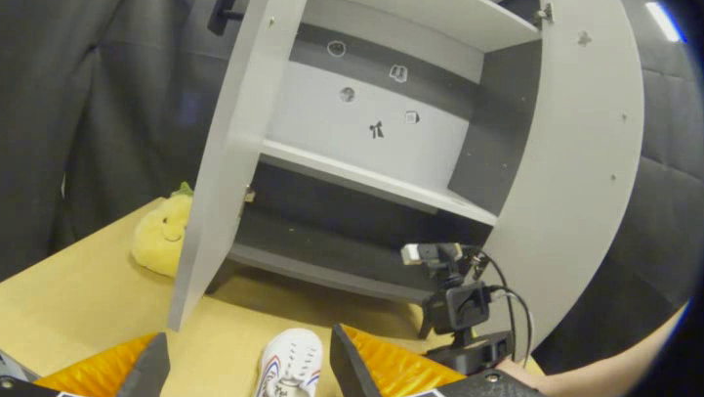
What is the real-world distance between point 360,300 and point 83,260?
0.608m

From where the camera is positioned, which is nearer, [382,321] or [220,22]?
[220,22]

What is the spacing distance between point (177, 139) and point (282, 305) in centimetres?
65.2

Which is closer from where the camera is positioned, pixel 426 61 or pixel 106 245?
pixel 106 245

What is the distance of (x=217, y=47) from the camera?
765mm

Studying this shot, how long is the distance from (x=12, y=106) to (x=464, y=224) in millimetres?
1203

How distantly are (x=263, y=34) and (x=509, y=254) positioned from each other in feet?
1.796

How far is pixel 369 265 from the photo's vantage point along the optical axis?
0.655m

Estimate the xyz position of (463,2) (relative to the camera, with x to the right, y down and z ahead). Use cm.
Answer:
(29.5, -46.7, 53.7)

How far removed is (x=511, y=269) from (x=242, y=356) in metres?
0.478

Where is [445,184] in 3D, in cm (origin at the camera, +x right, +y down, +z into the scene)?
(27.8, -4.2, 88.7)

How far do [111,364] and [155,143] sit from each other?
3.064 feet

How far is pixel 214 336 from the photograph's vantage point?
0.417m

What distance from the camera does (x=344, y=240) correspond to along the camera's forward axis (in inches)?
29.29

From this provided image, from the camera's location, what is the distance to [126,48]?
0.682 metres

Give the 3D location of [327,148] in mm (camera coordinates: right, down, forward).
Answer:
(-60, -145, 791)

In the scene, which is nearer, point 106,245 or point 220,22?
point 220,22

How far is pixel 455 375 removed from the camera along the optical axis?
0.348ft

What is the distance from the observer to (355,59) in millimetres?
730

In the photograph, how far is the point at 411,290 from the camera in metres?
0.590

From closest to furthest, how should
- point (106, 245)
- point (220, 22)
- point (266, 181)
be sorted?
point (220, 22) < point (106, 245) < point (266, 181)

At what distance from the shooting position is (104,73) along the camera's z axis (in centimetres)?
68.6

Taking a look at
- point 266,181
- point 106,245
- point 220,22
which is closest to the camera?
point 220,22
